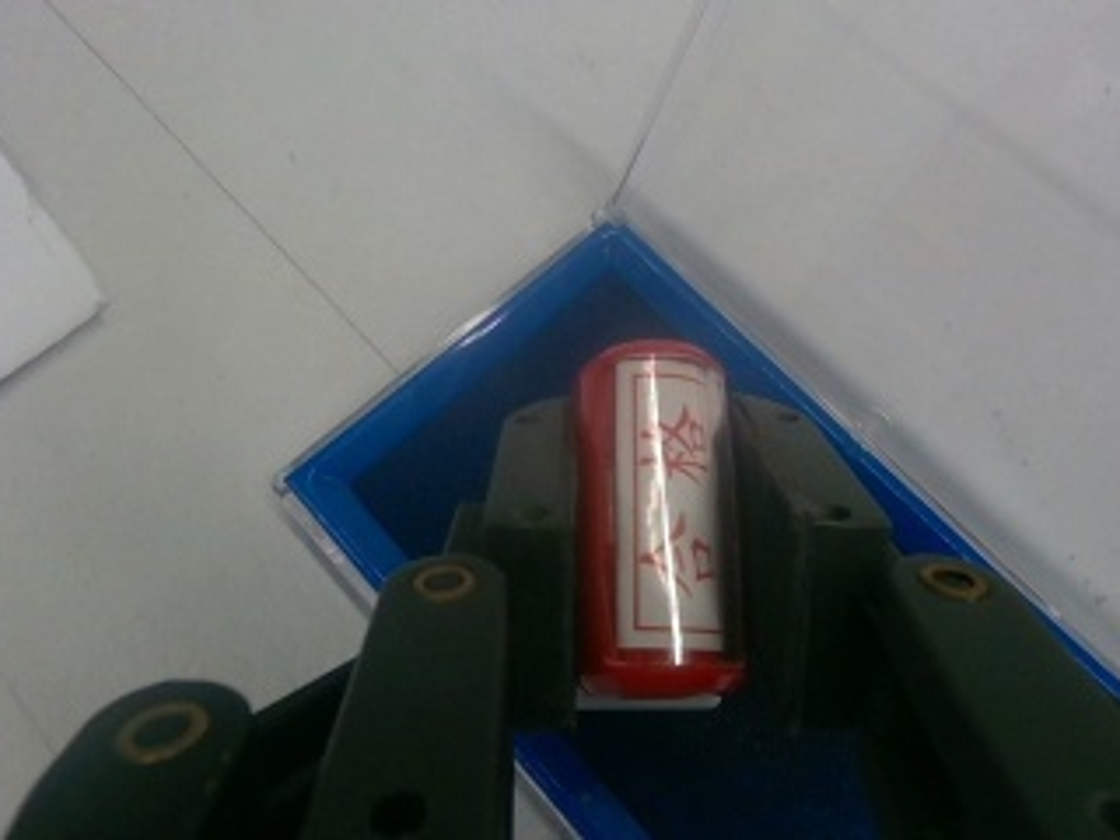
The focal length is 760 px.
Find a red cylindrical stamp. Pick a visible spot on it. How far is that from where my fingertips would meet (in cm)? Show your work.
Where the fingertips would meet: pixel (643, 463), depth ≈ 11.2 cm
Red cylindrical stamp: pixel (659, 554), depth ≈ 8.5 cm
Forward = object depth - fingertip depth = 8.5 - 11.2 = -2.7 cm
Right of the fingertips ≈ 0.0 cm
Down from the fingertips ≈ 0.9 cm
Distance = √(forward² + right² + down²) = √((-2.7)² + 0.0² + 0.9²) = 2.8 cm
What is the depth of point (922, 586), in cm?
6.9
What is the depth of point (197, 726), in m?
0.058
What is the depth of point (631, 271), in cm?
15.1
